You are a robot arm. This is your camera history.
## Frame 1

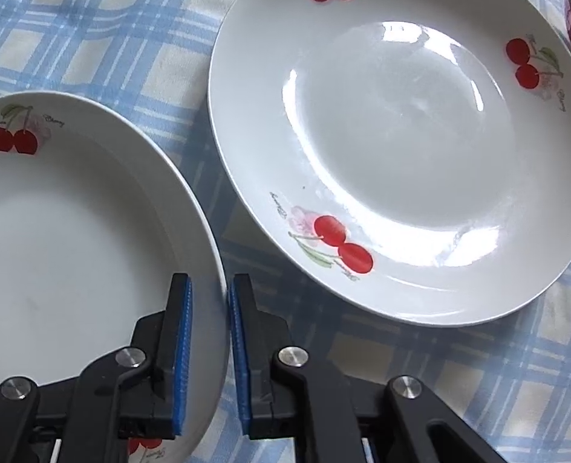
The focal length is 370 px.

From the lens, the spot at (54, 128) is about 13.3 centimetres away.
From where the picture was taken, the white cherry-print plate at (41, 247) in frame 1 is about 14.2 centimetres away.
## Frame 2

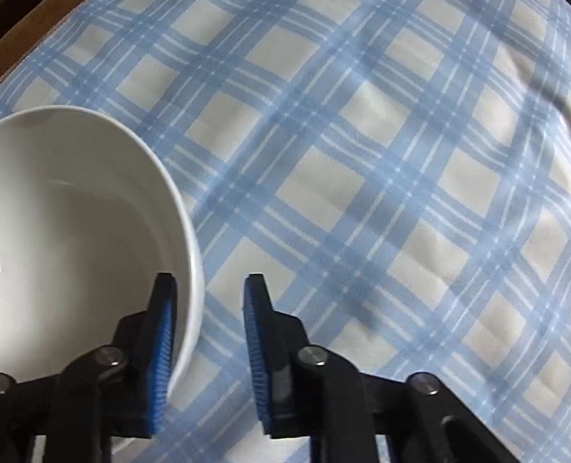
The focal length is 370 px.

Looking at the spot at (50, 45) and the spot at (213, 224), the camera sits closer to the spot at (213, 224).
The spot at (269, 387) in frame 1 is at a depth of 7.6 centimetres.
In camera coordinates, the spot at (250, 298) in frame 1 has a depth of 10.4 centimetres.
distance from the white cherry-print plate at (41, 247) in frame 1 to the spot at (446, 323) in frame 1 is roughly 16.7 centimetres
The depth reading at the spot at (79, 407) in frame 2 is 5.7 centimetres.
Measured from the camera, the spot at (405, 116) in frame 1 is 15.8 centimetres away.
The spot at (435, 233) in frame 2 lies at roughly 15.9 centimetres from the camera.
